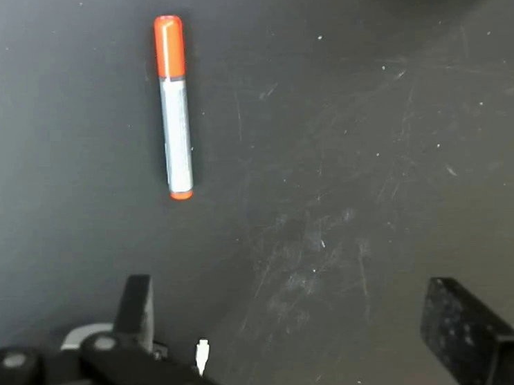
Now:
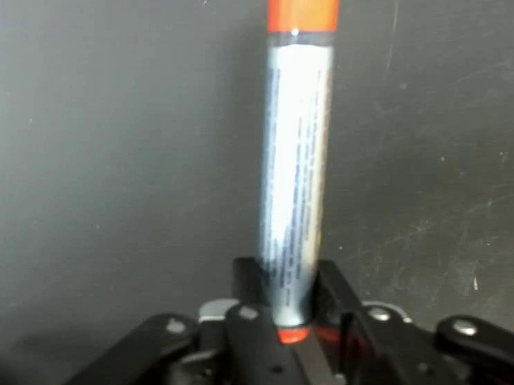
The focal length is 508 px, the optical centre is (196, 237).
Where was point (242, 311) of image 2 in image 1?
on the gripper
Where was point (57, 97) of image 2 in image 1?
[53, 192]
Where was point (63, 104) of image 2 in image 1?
[57, 195]
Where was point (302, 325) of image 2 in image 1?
moved
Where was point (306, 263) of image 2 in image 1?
moved
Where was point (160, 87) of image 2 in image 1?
[112, 175]
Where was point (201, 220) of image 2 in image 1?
[151, 241]
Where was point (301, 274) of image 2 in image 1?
moved
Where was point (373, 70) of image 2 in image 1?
[233, 142]
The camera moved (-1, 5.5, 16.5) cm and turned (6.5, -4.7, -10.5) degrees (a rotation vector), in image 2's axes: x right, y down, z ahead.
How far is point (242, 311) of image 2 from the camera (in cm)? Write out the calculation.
In image 1: it moves with the camera, so can't triangulate
Depth by eye ≈ 12.9 cm
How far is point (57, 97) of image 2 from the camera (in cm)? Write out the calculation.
In image 1: (53, 192)
Lens distortion: small
Without the rotation = (53, 192) rotated by (-6.5, 4.7, 10.5) degrees = (103, 229)
Parallax in y = 229 - 97 = 132 px
Pixels from centre = 229 - 237 = -8 px
Depth = (focal length · move down - pixels from centre · move ahead) / parallax = (508 · 5.5 - (-8) · 16.5) / 132 = (2794 - (-132)) / 132 = 2926 / 132 = 22.2 cm
